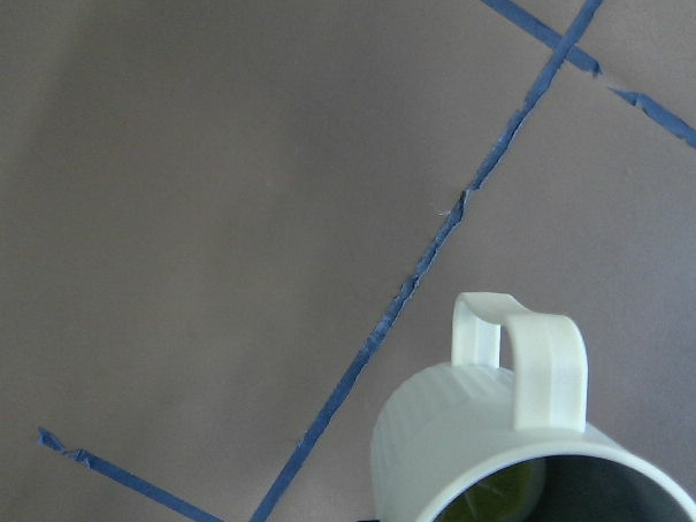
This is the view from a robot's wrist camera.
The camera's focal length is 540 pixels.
[INFO] viewer distance to pixel 382,313 (mm): 357
[INFO] depth at pixel 367,199 (mm): 345
[INFO] camera distance pixel 226,181 minus pixel 492,424 (mm): 197
[INFO] farther from viewpoint pixel 501,508 vs pixel 399,311: pixel 399,311
[INFO] distance from camera to pixel 548,90 (mm): 339
[INFO] line length pixel 548,90 to pixel 501,508 (mm): 253
[INFO] true distance pixel 226,181 to pixel 399,311 (mm): 141
